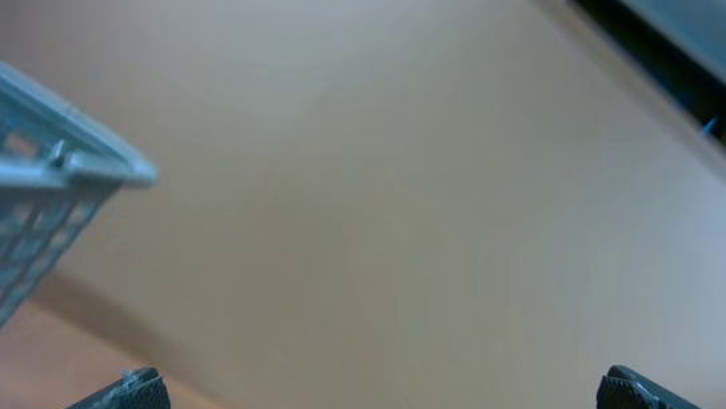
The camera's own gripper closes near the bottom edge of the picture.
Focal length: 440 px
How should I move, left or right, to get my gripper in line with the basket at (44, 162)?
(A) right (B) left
(B)
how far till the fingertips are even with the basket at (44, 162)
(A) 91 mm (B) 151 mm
(B)
